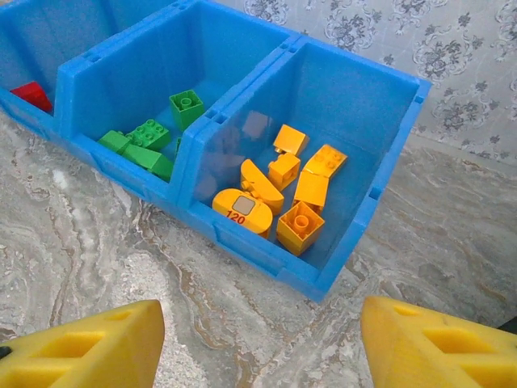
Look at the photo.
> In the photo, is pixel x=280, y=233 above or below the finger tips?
Above.
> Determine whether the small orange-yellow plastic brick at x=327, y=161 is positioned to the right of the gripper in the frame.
Yes.
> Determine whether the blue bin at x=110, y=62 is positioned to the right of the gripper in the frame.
No.
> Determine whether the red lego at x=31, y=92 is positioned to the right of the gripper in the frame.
No.
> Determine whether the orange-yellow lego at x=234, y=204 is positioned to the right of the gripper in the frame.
No.
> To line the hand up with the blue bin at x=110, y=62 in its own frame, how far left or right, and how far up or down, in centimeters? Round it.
15 cm left, 6 cm up.
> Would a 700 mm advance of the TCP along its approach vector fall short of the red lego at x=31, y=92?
No.
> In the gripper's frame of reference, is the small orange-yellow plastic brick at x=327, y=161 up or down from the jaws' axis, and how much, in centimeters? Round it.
5 cm down.
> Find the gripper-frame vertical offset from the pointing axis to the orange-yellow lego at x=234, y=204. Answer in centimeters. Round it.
7 cm down.
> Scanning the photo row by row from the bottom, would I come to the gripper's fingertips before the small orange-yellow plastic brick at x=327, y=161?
Yes.
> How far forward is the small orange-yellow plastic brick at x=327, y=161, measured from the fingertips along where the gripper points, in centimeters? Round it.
About 28 cm.
